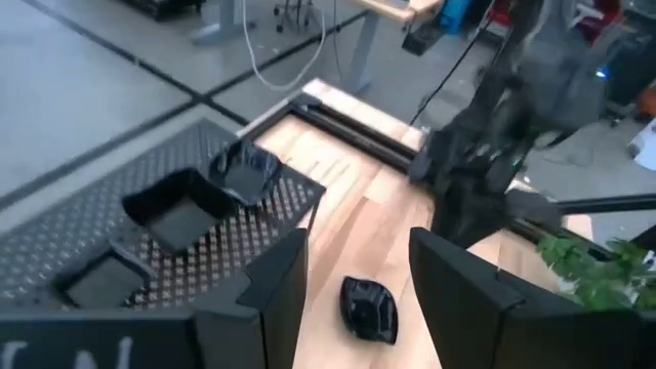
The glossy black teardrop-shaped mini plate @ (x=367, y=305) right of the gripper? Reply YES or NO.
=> YES
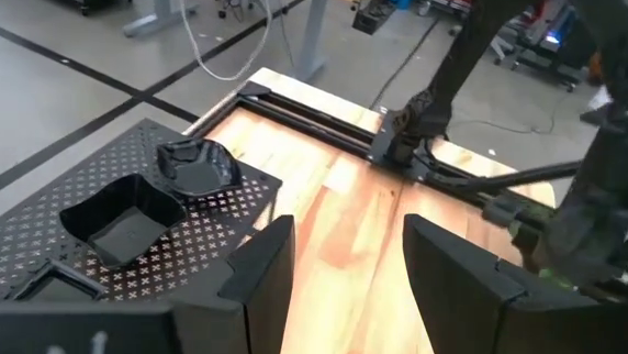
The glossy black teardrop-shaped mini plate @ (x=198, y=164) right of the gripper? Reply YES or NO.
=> NO
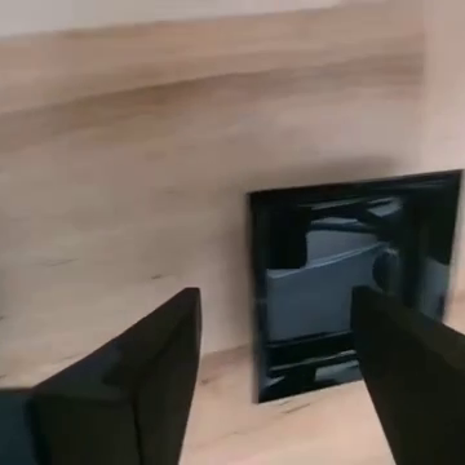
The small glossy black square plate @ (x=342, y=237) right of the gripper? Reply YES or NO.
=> YES
